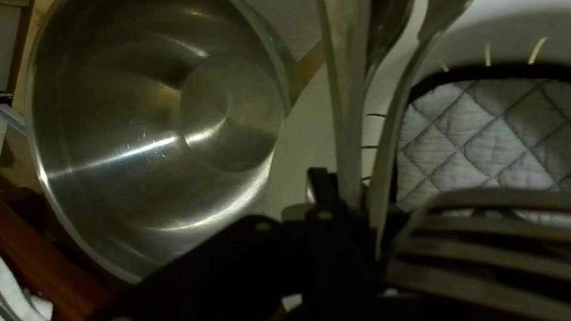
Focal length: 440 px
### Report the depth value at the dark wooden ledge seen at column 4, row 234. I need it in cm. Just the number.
39.0

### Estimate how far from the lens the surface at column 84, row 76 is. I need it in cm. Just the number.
39.2

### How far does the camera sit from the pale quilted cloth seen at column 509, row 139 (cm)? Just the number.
31.3

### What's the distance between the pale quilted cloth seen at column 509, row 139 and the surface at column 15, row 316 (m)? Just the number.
0.393

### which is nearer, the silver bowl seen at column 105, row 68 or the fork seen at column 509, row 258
fork

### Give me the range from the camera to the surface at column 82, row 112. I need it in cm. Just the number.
40.0

